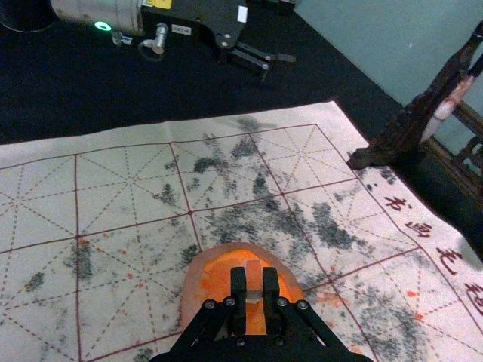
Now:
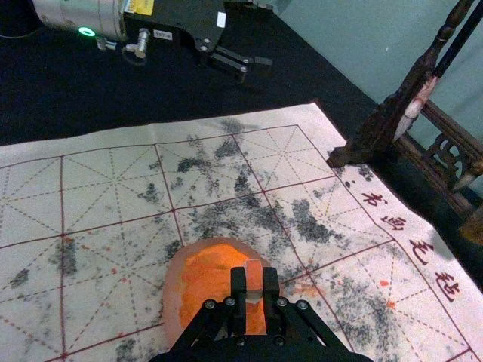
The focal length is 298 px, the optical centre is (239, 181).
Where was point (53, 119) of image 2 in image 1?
[66, 116]
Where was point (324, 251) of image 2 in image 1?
[346, 258]
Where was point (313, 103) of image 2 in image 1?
[332, 102]
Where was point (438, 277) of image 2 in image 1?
[468, 288]
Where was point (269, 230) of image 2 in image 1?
[288, 235]
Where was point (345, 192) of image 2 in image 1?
[367, 196]
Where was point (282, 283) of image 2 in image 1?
[303, 291]
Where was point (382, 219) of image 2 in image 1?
[406, 224]
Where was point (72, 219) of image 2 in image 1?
[86, 220]
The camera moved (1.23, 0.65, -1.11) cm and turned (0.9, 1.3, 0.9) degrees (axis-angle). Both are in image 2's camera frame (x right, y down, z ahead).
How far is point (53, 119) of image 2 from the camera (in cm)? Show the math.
In image 1: (66, 116)
Lens distortion: small
Without the rotation = (66, 116) rotated by (-0.9, -1.3, -0.9) degrees = (56, 123)
Disparity in y = 123 - 119 = 4 px, too small to triangulate
Depth by eye ≈ 35.6 cm
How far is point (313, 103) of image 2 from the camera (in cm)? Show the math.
In image 1: (332, 102)
Lens distortion: small
Without the rotation = (332, 102) rotated by (-0.9, -1.3, -0.9) degrees = (323, 106)
Disparity in x = 323 - 313 = 10 px
Pixels from centre = 323 - 239 = 84 px
Depth = (focal length × move right - pixels from centre × move ahead) / disparity = (298 × 1.23 - 84 × (-1.11)) / 10 = (366.54 - (-93.24)) / 10 = 459.78 / 10 = 46.0 cm
